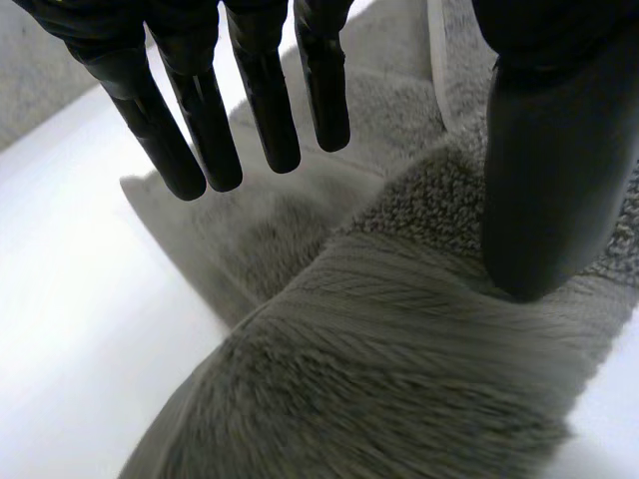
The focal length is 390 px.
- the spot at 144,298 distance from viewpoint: 11.2in
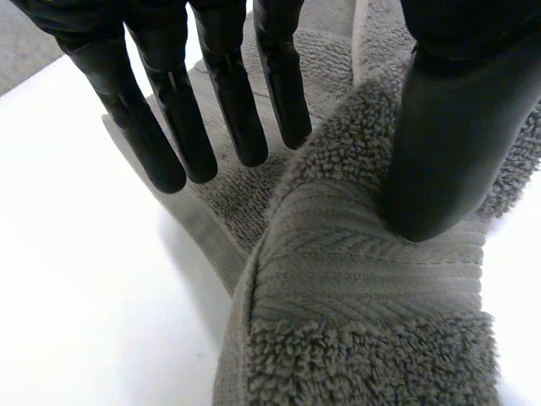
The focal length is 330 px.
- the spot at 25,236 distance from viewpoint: 12.0in
